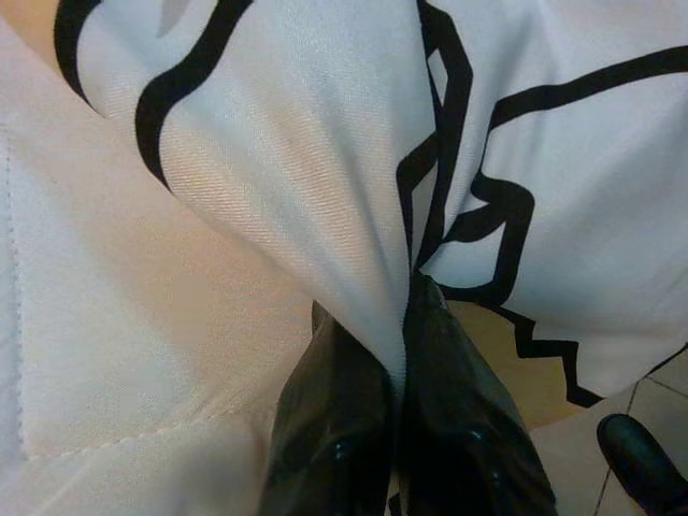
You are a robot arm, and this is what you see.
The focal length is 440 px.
<question>Which of the spot at 648,61 and the spot at 367,296 is at the greater distance from the camera? Use a full sentence.</question>
<answer>Between the spot at 648,61 and the spot at 367,296, the object deeper in the scene is the spot at 648,61.</answer>
<question>What's the spatial distance between the spot at 367,296 and the spot at 333,156? Use a full sentence.</question>
<answer>From the spot at 367,296 to the spot at 333,156 it is 2.1 cm.</answer>
<question>How far is it from the spot at 597,148 over to the spot at 375,362? Use a full sentence.</question>
<answer>The actual distance between the spot at 597,148 and the spot at 375,362 is close to 7.3 cm.</answer>
